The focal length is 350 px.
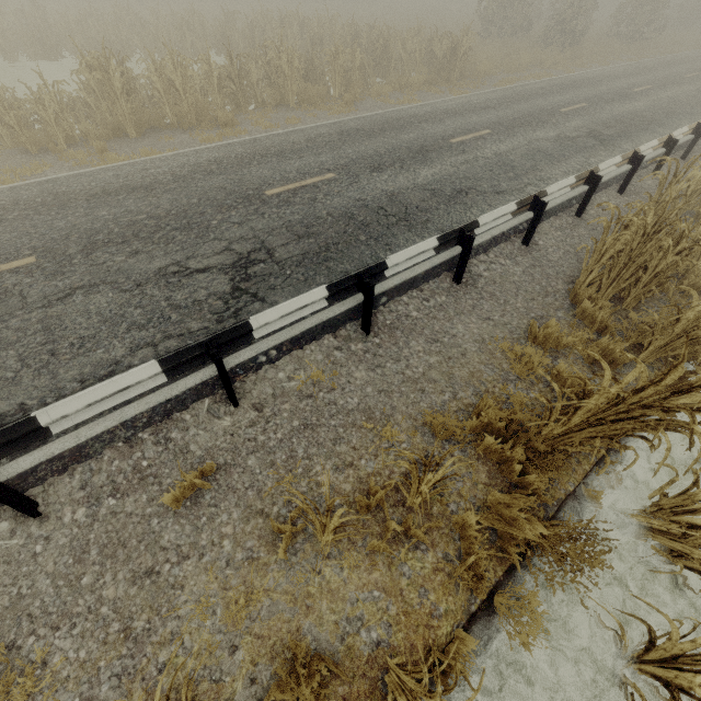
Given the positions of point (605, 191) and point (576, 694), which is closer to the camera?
point (576, 694)

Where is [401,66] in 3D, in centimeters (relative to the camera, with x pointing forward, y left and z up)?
(1739, -253, 1410)

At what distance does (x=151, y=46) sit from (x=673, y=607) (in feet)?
94.1

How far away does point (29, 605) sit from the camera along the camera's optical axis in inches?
113

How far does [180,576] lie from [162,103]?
12985mm

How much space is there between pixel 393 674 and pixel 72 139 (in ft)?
43.6

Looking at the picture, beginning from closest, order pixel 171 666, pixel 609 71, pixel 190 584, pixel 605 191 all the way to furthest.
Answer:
pixel 171 666
pixel 190 584
pixel 605 191
pixel 609 71

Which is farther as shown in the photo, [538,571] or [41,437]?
[538,571]

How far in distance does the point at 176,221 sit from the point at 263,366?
3787 millimetres

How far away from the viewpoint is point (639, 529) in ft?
12.1

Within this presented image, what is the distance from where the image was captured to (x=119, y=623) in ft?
9.19

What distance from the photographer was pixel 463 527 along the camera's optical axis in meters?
3.27

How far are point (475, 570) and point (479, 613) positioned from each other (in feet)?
1.22

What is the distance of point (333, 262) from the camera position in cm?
586

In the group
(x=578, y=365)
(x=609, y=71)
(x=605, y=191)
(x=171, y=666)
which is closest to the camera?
(x=171, y=666)

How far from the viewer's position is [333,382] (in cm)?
435

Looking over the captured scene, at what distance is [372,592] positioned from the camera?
9.86ft

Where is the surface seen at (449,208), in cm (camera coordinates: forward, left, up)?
(727, -206, 294)

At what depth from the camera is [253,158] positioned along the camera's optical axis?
340 inches

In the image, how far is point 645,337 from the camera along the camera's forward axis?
488 cm

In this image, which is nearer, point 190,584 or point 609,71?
point 190,584

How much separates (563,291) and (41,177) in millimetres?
11288

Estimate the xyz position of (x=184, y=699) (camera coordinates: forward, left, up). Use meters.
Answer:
(2.30, 1.09, -2.29)
